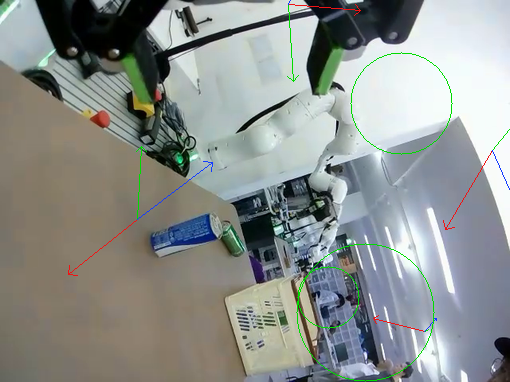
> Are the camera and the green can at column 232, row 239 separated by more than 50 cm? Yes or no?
Yes
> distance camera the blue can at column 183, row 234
About 50 cm
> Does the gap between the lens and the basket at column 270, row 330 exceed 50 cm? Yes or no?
Yes
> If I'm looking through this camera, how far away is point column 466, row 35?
About 185 cm
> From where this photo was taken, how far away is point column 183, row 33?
About 133 cm
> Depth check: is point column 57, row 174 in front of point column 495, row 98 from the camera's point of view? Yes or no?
Yes
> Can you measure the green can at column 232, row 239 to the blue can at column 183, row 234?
About 42 cm
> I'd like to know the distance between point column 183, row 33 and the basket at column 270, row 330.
About 141 cm
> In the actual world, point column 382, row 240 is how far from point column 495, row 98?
About 379 cm
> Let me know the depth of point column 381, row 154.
About 389 cm
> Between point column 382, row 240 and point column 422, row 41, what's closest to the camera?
Point column 422, row 41
